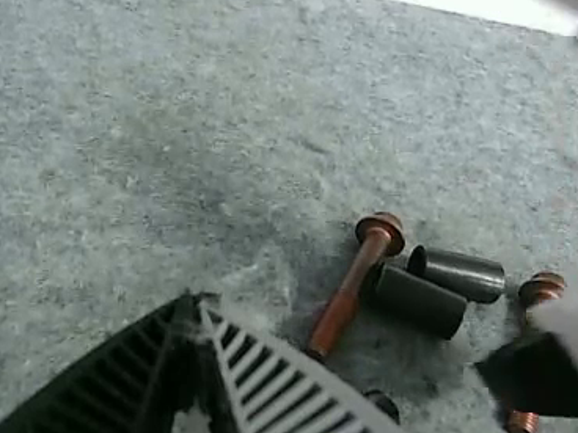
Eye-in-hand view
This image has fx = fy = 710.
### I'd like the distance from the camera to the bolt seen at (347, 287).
About 26.3cm from the camera.

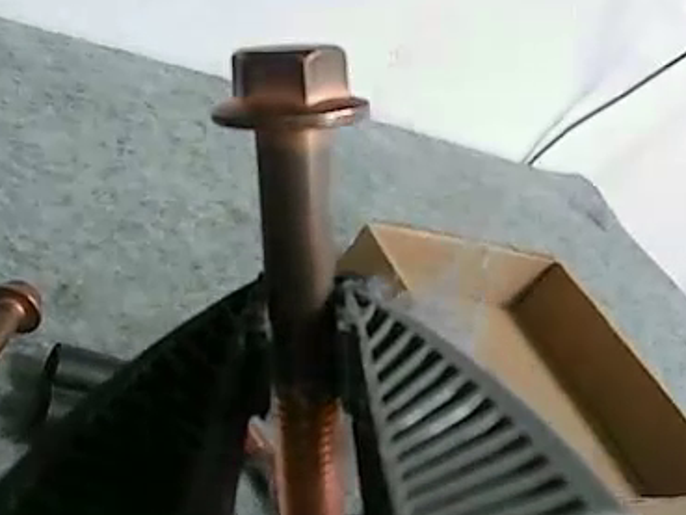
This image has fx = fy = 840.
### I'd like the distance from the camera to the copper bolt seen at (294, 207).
About 10.7cm from the camera.

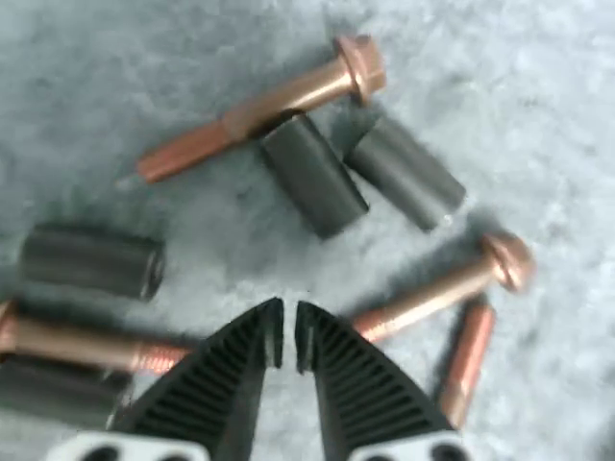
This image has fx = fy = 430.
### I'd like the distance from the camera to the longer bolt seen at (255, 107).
About 12.6cm from the camera.

